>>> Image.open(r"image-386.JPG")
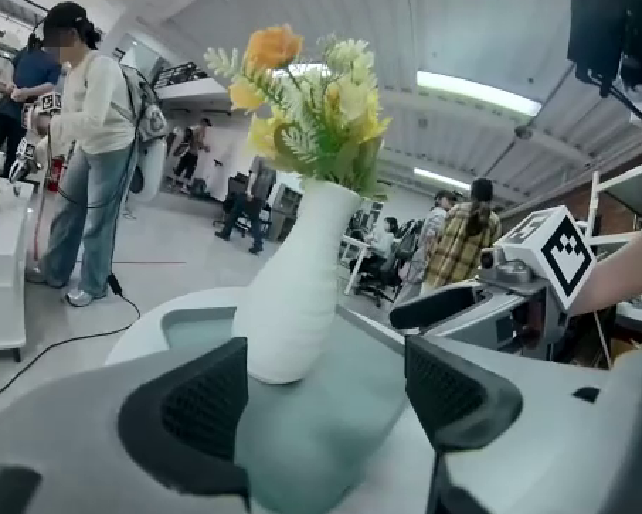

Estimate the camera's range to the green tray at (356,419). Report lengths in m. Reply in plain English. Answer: That's 0.20 metres.
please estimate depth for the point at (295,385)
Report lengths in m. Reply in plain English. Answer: Looks like 0.22 metres.
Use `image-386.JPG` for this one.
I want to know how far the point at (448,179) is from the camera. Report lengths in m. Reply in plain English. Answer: That's 3.69 metres.
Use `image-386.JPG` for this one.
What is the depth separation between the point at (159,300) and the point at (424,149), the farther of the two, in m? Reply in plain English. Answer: The point at (424,149) is farther by 2.40 metres.
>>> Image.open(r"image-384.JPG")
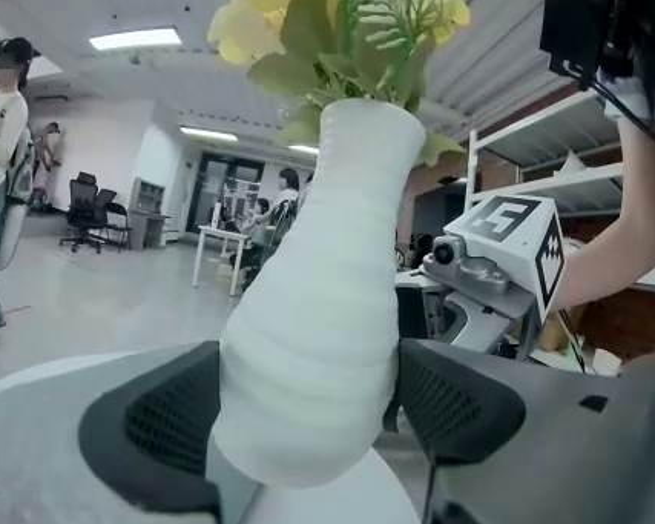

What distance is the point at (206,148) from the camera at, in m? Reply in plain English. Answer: Estimated at 4.40 metres.
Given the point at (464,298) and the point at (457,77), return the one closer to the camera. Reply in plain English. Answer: The point at (464,298), I think.
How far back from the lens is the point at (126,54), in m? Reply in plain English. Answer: The point at (126,54) sits about 1.66 metres away.
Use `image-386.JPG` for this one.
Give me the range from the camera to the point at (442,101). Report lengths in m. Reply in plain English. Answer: Its depth is about 2.12 metres.
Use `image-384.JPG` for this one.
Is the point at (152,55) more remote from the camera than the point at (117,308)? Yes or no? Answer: yes
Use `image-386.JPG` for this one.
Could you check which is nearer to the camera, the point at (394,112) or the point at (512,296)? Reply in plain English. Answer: The point at (512,296) is nearer.
